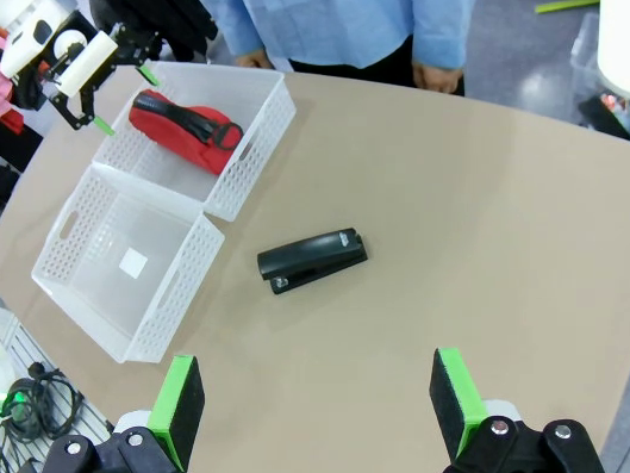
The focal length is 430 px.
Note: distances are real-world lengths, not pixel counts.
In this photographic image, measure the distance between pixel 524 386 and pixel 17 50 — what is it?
637mm

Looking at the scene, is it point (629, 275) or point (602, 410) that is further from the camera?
point (629, 275)

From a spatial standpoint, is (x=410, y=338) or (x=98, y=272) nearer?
(x=410, y=338)

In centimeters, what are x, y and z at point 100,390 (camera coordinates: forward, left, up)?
(55.2, 31.4, -22.5)

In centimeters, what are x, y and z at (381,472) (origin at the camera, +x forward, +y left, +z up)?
(38.8, -6.8, -23.8)

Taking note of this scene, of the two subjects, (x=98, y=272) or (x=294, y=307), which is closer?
(x=294, y=307)

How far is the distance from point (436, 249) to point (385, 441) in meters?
0.211

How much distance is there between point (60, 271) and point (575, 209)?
0.750 meters

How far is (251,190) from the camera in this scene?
58.9cm

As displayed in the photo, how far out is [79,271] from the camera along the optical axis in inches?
25.75

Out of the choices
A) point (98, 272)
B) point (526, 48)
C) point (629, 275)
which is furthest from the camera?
point (526, 48)

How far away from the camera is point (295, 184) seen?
565 mm

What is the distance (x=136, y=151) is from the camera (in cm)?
69.9

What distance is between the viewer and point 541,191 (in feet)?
1.446

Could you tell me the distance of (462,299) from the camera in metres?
0.430

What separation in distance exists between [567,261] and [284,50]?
56.6cm

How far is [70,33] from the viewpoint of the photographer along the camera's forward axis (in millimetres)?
396

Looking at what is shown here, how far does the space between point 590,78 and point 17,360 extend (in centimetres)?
202.4

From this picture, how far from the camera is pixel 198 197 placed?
24.33 inches

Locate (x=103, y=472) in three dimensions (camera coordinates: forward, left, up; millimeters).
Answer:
(83, 50, -56)

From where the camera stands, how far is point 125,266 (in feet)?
2.032

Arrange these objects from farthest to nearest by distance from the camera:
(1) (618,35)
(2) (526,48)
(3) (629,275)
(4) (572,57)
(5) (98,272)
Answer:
(2) (526,48) > (4) (572,57) > (5) (98,272) > (1) (618,35) > (3) (629,275)

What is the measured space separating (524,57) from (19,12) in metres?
1.804
